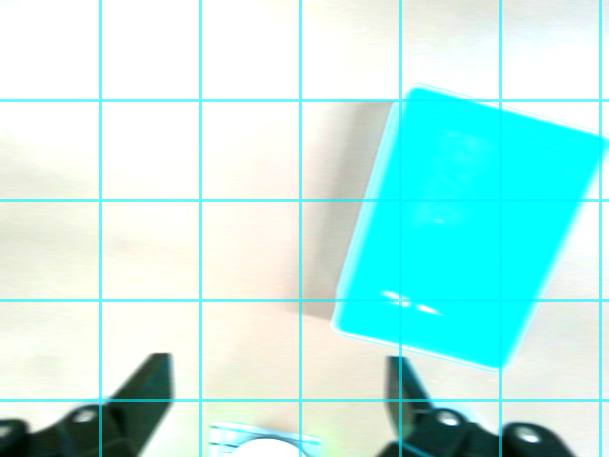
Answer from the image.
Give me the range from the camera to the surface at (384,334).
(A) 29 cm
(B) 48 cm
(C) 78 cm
(B)
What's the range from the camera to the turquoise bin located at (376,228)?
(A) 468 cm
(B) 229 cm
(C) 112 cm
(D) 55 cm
(D)
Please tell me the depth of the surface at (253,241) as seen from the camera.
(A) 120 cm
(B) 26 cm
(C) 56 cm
(C)
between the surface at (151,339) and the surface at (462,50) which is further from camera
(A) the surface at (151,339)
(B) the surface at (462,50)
(A)
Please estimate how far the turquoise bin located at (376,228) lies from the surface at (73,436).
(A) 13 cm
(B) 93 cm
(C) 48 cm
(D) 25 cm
(C)
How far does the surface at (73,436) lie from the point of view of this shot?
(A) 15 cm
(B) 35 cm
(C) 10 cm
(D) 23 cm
(C)
